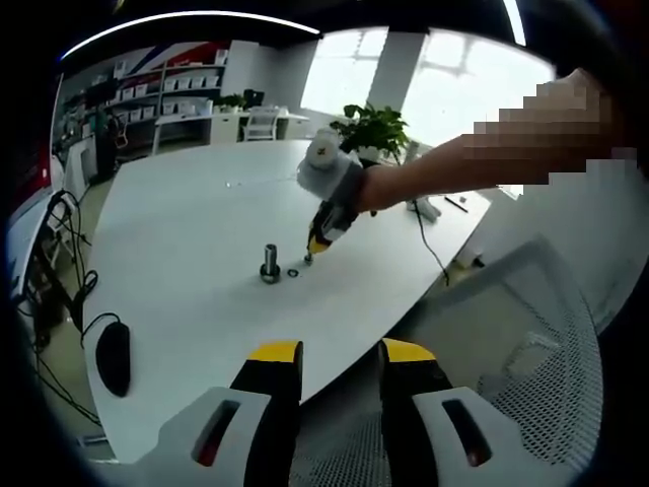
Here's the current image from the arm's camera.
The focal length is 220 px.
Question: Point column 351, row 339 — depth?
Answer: Maybe 30.9 centimetres.

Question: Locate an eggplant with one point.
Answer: I don't see any eggplant in this image.

